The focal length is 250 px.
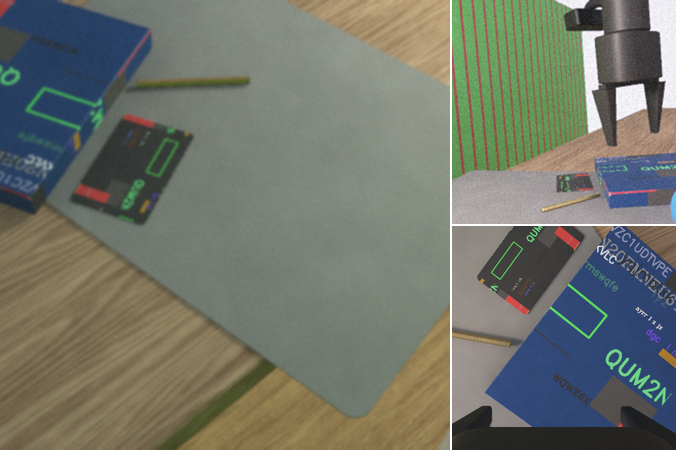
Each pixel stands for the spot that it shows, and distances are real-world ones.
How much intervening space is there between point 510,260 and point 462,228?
48mm

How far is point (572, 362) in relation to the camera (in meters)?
0.209

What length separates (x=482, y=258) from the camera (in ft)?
0.706

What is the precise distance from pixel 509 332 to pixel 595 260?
0.312 ft

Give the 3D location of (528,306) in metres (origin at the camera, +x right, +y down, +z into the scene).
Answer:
(-0.031, -0.028, 0.221)

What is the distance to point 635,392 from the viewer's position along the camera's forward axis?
0.216 meters

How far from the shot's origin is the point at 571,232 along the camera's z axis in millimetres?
218

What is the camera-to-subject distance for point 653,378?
216 millimetres

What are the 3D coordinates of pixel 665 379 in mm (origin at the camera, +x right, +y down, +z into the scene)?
(86, 36, 217)

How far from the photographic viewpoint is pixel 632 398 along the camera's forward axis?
8.51 inches

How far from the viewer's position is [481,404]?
0.228m

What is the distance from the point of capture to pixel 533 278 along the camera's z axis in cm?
21.9

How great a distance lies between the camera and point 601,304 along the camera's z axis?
0.206m

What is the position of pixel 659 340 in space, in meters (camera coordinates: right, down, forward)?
(0.080, 0.002, 0.213)
